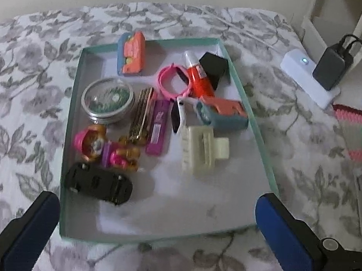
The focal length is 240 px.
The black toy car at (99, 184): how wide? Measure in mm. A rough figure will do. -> roughly 35 mm
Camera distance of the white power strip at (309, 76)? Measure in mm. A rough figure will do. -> roughly 325 mm
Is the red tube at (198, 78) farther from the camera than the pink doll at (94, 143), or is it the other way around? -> the red tube
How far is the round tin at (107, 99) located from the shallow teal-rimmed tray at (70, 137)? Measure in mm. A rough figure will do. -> roughly 68 mm
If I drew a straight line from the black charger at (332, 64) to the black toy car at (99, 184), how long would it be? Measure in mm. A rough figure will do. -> roughly 357 mm
